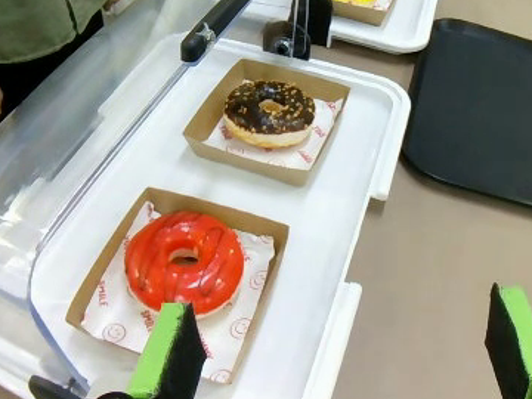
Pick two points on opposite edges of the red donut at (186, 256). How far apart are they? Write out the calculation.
Physical size ≈ 9.6 cm
Edges: (125, 255), (243, 270)
Size in the image = sqrt((243 - 125)^2 + (270 - 255)^2) = 119 px
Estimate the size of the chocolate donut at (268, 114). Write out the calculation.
Physical size ≈ 9.4 cm
Edges: (225, 112), (313, 116)
Size in the image = sqrt((313 - 225)^2 + (116 - 112)^2) = 88 px
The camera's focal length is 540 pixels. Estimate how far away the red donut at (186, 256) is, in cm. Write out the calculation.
Distance from the camera = focal length * physical size / size in the image = 540 * 9.6 / 119 = 43.6 cm
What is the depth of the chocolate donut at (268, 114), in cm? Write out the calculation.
Distance from the camera = focal length * physical size / size in the image = 540 * 9.4 / 88 = 57.7 cm
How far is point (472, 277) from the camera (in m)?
0.48
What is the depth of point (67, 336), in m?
0.38
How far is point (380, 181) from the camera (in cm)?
53.5
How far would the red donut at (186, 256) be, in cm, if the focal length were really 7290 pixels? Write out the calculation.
Distance from the camera = focal length * physical size / size in the image = 7290 * 9.6 / 119 = 588.1 cm
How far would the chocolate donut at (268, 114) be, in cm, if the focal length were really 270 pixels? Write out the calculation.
Distance from the camera = focal length * physical size / size in the image = 270 * 9.4 / 88 = 28.8 cm
